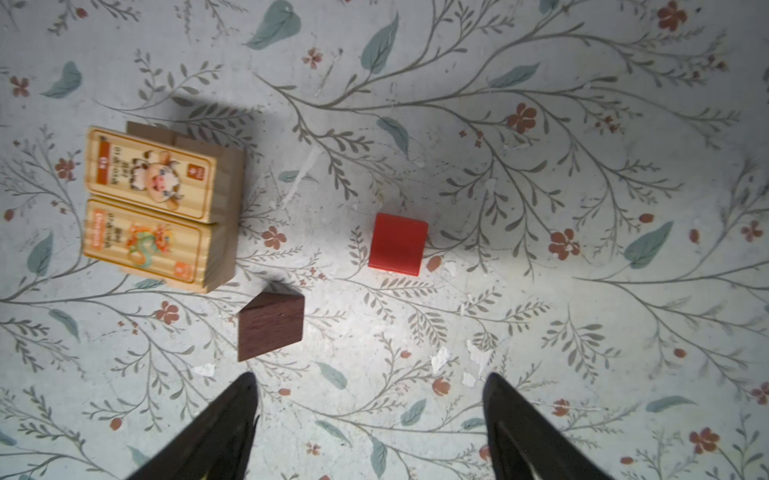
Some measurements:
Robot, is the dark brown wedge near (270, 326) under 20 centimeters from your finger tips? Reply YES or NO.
YES

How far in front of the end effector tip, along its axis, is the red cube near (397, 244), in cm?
Roughly 7.3 centimeters ahead of the tips.

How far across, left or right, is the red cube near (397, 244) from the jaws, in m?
From here, 0.017 meters right.

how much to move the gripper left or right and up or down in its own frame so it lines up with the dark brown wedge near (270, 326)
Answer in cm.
Go 5.8 centimeters left and 3.1 centimeters down.

